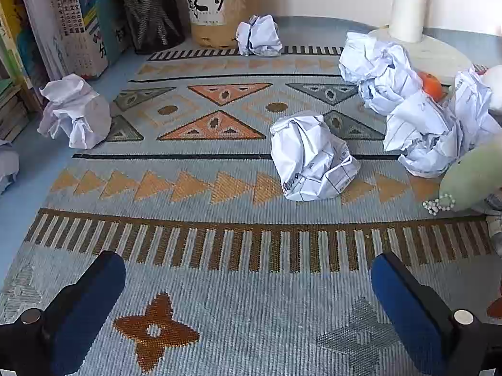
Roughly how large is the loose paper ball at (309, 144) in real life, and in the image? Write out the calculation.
Physical size ≈ 5.4 cm
Endpoints: (299, 113), (328, 198)
Size in the image = sqrt((328 - 299)^2 + (198 - 113)^2) = 90 px
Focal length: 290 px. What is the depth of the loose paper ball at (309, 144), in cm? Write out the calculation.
Depth = focal length * physical size / size in the image = 290 * 5.4 / 90 = 17.4 cm
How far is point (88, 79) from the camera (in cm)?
34.2
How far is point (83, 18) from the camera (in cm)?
28.8
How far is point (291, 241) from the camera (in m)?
0.16
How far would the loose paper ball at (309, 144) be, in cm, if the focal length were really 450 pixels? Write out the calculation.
Depth = focal length * physical size / size in the image = 450 * 5.4 / 90 = 27.0 cm
